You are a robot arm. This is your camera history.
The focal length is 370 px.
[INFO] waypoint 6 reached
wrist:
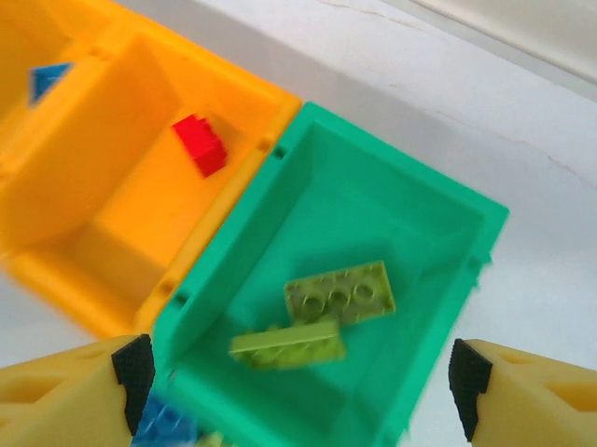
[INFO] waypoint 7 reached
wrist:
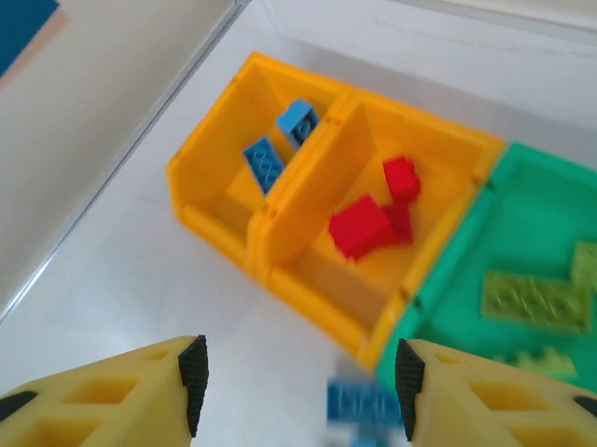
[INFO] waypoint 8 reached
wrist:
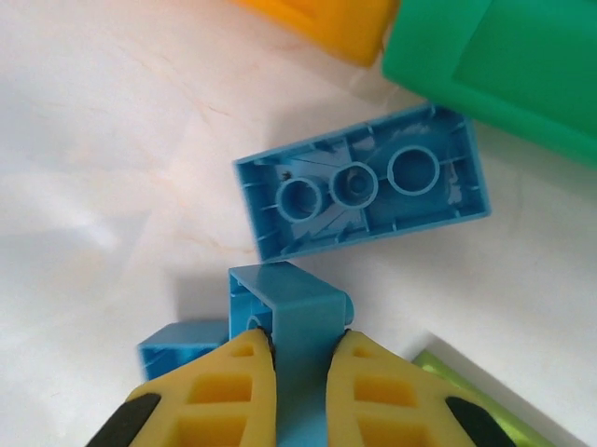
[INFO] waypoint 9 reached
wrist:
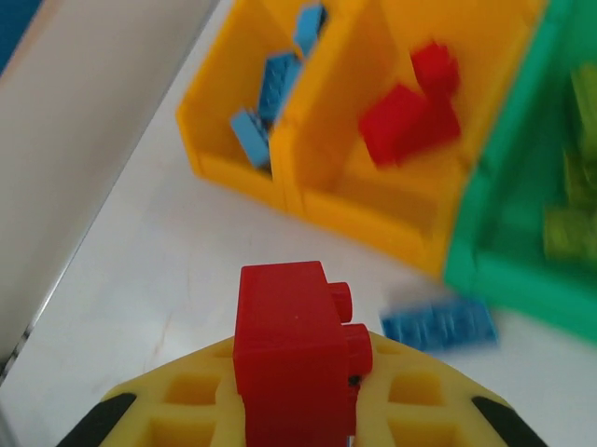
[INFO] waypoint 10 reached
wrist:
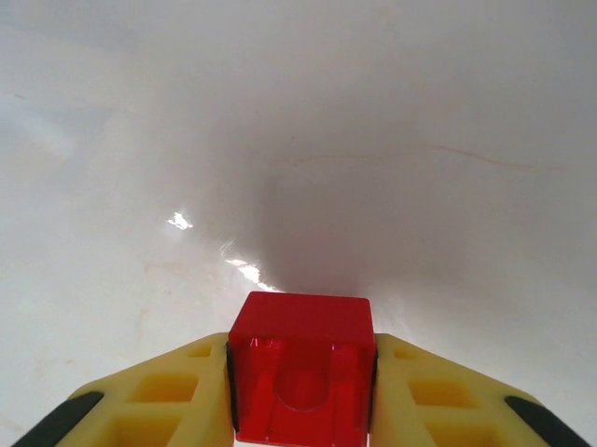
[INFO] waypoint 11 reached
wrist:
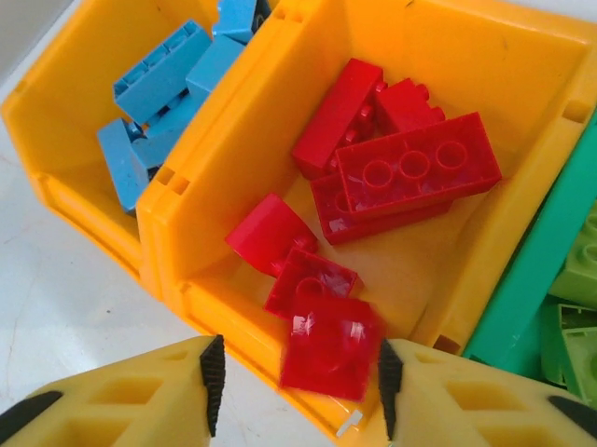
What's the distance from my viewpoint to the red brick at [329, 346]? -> 5.3 in
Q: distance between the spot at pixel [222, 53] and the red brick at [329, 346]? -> 5.7 in
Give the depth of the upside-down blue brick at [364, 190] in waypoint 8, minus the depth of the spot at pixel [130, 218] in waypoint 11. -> -4.2 in
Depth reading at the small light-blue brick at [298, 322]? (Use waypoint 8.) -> 3.3 in
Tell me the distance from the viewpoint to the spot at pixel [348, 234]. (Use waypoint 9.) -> 9.8 in
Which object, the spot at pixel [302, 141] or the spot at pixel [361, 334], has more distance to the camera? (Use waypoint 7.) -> the spot at pixel [302, 141]
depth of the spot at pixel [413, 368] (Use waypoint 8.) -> 2.9 in
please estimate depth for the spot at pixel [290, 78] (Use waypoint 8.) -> 4.7 in
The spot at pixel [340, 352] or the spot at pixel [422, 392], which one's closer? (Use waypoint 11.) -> the spot at pixel [422, 392]
